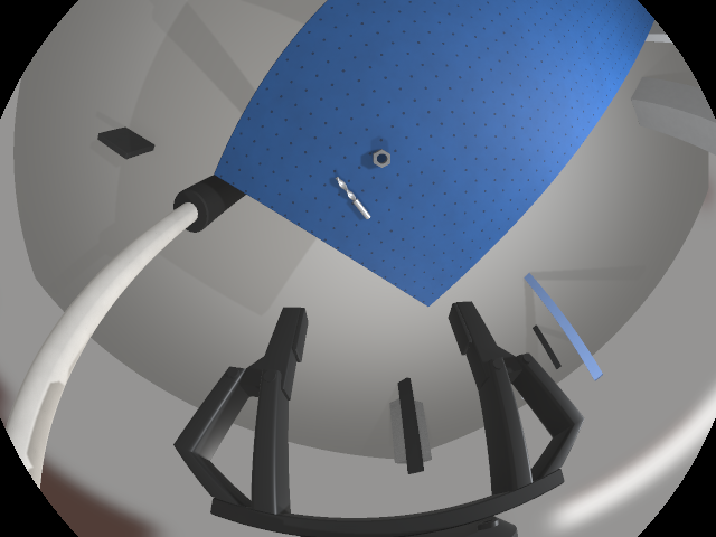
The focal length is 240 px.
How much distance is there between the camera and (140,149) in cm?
81.6

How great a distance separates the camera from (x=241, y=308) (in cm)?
160.7

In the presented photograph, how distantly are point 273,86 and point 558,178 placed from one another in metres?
1.609

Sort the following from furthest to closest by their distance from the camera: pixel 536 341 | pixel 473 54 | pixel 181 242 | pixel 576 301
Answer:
pixel 536 341
pixel 576 301
pixel 181 242
pixel 473 54

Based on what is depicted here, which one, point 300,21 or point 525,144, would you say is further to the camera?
point 300,21

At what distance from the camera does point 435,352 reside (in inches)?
75.30

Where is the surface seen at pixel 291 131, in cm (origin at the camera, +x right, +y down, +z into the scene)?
(-10.5, -21.6, 32.8)

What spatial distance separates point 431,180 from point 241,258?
1.314 metres

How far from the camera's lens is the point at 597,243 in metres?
1.301

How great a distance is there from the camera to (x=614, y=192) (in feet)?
3.433

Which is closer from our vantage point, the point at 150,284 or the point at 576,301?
the point at 150,284

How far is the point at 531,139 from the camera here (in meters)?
0.318

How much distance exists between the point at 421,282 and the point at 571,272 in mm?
1911

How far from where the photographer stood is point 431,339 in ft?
5.923

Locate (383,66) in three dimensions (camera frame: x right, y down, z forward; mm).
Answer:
(38, -303, 272)

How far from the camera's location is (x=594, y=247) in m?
1.326

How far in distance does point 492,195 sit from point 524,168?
0.088 meters
